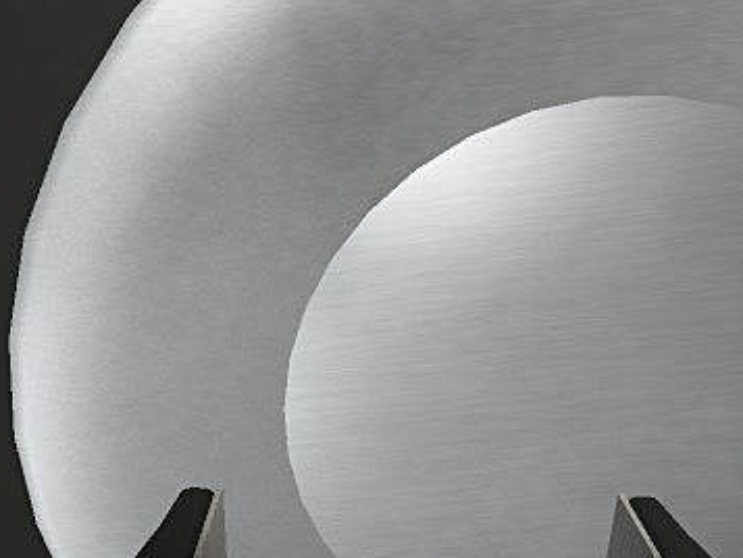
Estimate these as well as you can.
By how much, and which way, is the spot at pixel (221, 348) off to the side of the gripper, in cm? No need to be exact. 4 centimeters left.
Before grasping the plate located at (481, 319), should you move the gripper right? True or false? True.
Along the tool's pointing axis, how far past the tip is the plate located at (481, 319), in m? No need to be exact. 0.06 meters.
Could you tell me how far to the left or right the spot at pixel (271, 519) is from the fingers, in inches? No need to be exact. 1 inch left.
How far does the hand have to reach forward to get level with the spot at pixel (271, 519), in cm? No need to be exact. 6 centimeters.
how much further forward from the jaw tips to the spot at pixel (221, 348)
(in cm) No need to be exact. 5 centimeters.
